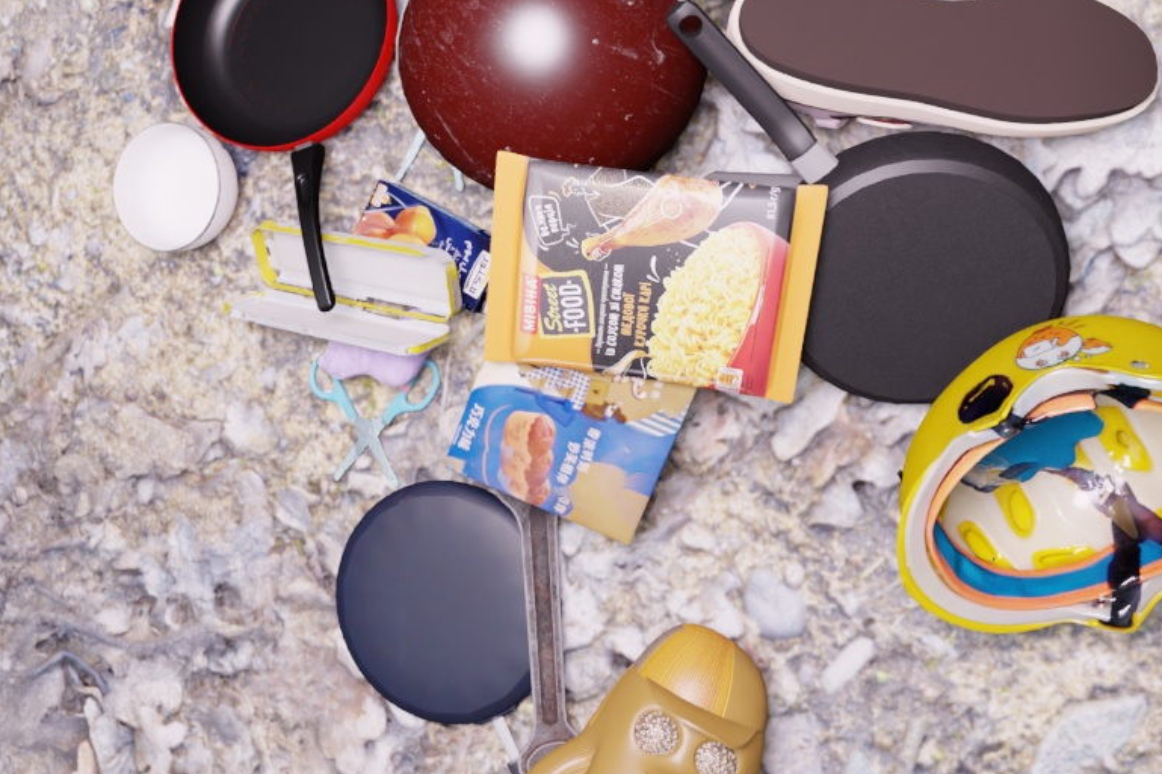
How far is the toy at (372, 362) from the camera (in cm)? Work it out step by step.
Edges: (319, 358), (420, 373)
Physical span ~ 8.5 cm
Span in pixels = sqrt((420 - 319)**2 + (373 - 358)**2) = 102 px
Focal length ~ 1390 px
Depth = focal length * physical span / span in pixels = 1390 * 8.5 / 102 = 115.8 cm
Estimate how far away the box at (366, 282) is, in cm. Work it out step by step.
Edges: (256, 260), (460, 304)
Physical span ~ 17.2 cm
Span in pixels = sqrt((460 - 256)**2 + (304 - 260)**2) = 209 px
Depth = focal length * physical span / span in pixels = 1390 * 17.2 / 209 = 114.4 cm
